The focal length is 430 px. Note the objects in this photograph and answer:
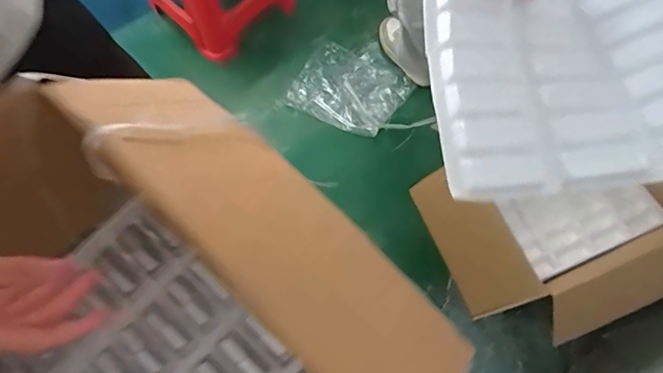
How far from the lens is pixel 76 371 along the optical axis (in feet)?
1.849

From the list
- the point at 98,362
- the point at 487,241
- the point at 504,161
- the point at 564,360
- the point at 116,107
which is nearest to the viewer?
the point at 116,107

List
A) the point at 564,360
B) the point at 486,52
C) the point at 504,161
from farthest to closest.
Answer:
the point at 564,360 → the point at 486,52 → the point at 504,161

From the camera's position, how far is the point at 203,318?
0.591 metres

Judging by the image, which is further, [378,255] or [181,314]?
[181,314]

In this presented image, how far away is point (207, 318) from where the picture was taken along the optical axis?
0.591 m

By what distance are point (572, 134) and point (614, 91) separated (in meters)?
0.080

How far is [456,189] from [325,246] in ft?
0.511

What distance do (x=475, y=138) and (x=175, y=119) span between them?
0.322 m

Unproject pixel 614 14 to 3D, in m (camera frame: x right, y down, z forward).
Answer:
(0.353, -0.215, 0.535)

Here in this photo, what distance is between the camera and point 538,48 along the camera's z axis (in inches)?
20.42

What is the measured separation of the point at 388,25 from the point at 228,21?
0.511 metres

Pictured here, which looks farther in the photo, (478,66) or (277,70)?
(277,70)

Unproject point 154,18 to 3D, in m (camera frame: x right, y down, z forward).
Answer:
(-0.608, -0.576, 1.473)

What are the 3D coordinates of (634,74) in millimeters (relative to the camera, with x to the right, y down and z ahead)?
(351, -130, 497)

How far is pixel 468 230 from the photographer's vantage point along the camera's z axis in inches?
37.82

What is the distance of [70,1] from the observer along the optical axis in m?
0.569

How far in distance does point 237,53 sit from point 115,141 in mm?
1193

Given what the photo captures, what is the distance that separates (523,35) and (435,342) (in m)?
0.377

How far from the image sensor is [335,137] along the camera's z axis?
1340 millimetres

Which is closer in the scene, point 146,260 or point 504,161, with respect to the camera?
point 504,161

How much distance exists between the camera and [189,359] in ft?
1.893

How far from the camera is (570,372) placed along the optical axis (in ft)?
3.444
